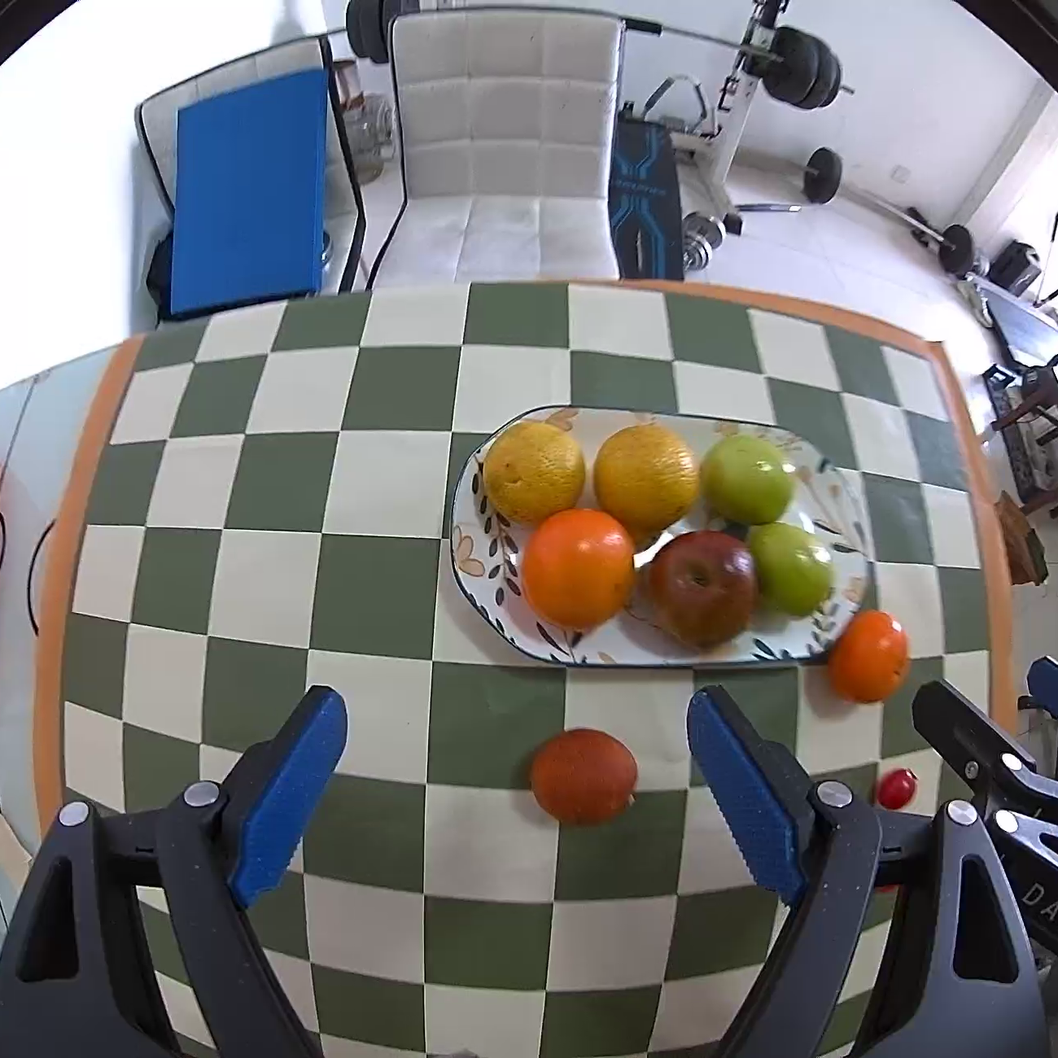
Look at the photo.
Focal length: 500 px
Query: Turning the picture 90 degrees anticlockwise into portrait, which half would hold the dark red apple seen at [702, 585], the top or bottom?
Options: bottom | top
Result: top
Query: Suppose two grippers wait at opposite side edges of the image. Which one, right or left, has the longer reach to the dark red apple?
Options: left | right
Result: left
